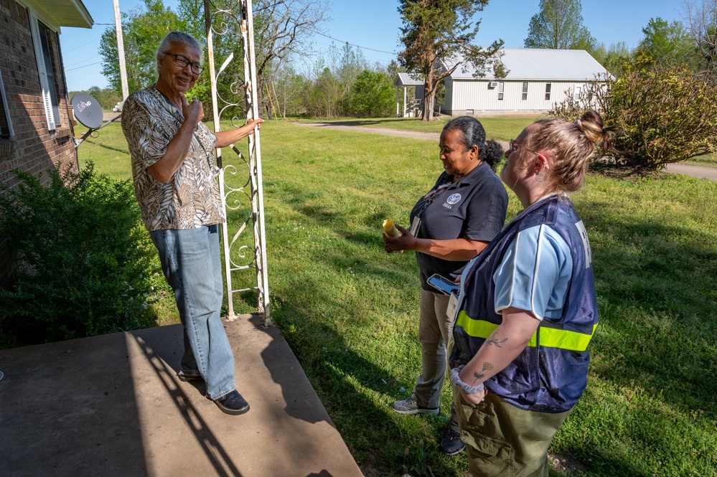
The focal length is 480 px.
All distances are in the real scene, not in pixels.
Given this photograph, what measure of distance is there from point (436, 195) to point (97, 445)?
83.5 inches

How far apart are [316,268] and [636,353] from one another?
3.32 meters

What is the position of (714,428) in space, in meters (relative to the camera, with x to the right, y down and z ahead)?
(2.20, 1.18, 2.99)

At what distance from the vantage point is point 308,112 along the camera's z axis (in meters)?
43.9

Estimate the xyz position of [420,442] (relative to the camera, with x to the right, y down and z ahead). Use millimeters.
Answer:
(365, 1204, 2854)

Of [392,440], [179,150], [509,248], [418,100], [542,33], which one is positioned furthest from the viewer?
[542,33]

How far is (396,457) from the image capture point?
2.79m

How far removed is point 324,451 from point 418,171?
957 cm

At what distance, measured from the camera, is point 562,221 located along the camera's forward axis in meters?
1.51

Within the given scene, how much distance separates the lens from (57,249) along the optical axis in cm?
378

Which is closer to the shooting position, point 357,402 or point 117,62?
point 357,402

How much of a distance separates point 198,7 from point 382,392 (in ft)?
118

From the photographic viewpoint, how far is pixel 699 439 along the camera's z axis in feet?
9.51

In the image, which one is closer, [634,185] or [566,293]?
[566,293]

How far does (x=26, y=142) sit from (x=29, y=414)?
4.08 meters

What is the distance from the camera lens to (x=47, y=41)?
829 cm

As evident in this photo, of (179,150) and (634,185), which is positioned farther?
(634,185)

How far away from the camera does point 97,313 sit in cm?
370

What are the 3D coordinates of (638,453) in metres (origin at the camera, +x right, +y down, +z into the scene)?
(1.63, 1.26, 2.82)

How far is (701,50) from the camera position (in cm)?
2038

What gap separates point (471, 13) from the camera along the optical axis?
2458cm

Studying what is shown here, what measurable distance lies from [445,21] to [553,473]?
81.4 feet

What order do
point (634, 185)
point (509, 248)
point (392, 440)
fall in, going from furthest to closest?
point (634, 185) > point (392, 440) > point (509, 248)
